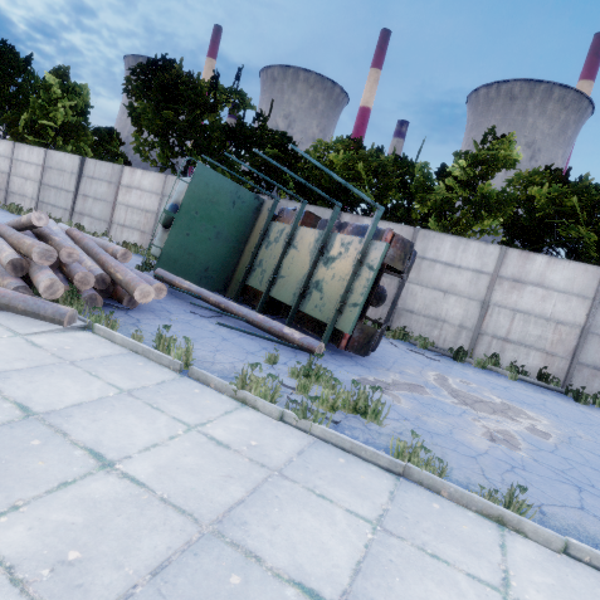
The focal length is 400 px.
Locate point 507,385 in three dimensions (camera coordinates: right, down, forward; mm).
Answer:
(5427, 2242, 10479)

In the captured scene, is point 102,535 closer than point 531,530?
Yes

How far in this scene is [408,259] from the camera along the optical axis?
30.4ft

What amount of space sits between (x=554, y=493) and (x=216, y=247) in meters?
10.1

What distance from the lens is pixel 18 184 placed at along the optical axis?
22.9m

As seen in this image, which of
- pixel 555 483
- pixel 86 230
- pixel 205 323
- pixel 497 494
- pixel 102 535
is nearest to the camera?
pixel 102 535

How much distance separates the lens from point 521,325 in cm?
1241

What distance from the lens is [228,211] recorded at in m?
12.1

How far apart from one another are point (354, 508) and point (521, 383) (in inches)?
385

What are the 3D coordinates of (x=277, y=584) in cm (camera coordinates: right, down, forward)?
(-14, 178, 251)

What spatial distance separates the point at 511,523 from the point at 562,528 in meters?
0.75

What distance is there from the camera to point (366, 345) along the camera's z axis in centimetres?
898

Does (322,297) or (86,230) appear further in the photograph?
(86,230)

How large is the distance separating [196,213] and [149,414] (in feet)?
27.6

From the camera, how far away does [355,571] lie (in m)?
2.77

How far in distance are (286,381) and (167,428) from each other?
2.35 metres

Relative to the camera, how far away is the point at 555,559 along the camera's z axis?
11.5 ft

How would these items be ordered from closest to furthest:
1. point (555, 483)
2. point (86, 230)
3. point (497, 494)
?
point (497, 494), point (555, 483), point (86, 230)

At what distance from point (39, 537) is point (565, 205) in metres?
17.7

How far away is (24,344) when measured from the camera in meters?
5.13

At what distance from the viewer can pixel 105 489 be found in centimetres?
293

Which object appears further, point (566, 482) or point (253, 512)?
point (566, 482)

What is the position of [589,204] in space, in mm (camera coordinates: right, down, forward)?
(10327, -3404, 14347)
